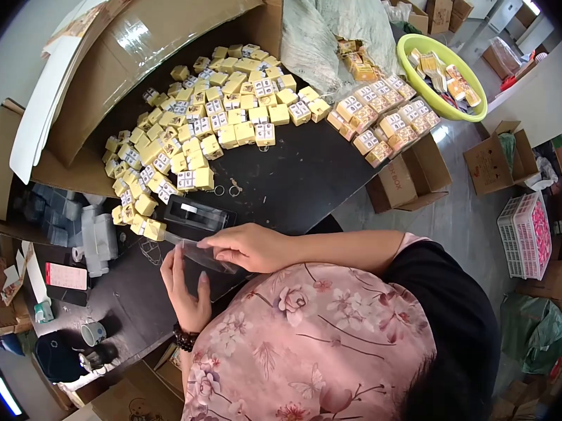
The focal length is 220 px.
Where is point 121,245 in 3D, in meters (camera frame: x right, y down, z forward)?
(-0.455, 0.096, 0.485)

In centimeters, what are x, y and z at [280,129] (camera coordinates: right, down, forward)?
(-0.2, -20.2, 50.9)

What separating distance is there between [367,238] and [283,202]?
8.52 inches

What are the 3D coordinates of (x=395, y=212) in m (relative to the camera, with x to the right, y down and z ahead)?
(0.605, 0.008, 1.028)

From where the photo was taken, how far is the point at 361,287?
0.727 ft

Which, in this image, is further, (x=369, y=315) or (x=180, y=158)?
(x=180, y=158)

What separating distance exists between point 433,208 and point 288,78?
111.3 centimetres

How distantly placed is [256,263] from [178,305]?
15.3cm

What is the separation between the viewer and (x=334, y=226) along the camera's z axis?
56.3 centimetres

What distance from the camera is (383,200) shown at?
99.2 centimetres

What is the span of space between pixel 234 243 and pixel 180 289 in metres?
0.12

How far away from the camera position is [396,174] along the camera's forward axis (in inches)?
34.13

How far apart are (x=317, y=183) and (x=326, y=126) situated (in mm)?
155

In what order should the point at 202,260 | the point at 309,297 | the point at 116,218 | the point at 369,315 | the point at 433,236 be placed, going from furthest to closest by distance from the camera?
the point at 433,236
the point at 116,218
the point at 202,260
the point at 309,297
the point at 369,315

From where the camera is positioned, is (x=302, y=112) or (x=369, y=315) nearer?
(x=369, y=315)

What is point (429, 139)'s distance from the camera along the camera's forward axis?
2.754ft

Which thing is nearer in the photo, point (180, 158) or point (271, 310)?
point (271, 310)

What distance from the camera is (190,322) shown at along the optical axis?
289 mm

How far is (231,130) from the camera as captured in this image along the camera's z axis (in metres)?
0.47

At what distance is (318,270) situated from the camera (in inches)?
9.94

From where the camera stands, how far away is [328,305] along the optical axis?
208 millimetres

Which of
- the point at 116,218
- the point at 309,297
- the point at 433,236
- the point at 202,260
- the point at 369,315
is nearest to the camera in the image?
the point at 369,315

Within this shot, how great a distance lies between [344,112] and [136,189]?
53.9 cm
